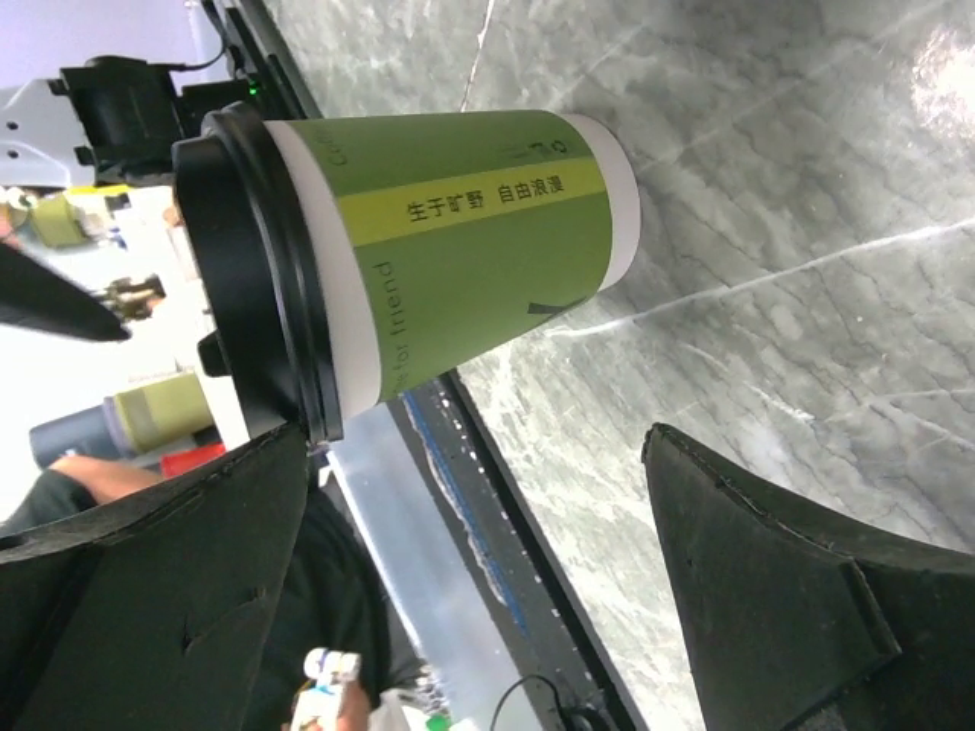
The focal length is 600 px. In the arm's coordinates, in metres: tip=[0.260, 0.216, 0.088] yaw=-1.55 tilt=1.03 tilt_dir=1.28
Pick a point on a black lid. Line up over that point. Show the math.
Black lid: at (235, 189)
Where the gripper would land: (698, 345)
Gap right in the picture ~ -0.036 m
Gap up in the picture ~ 0.060 m
Picture right, in the arm's axes = (cos(yaw), sin(yaw)) = (cos(-1.55), sin(-1.55)) = (0.021, -1.000)
Picture up, in the arm's axes = (-sin(yaw), cos(yaw)) = (1.000, 0.021)
Move = gap right * picture right + gap up * picture up = -0.036 * (0.021, -1.000) + 0.060 * (1.000, 0.021) = (0.059, 0.037) m
New position = tip + move = (0.260, 0.216) + (0.059, 0.037) = (0.319, 0.253) m
Distance to move = sqrt(0.059**2 + 0.037**2) = 0.070 m
Lined up before moving (within 0.02 m)? 0.070 >= 0.02, so no
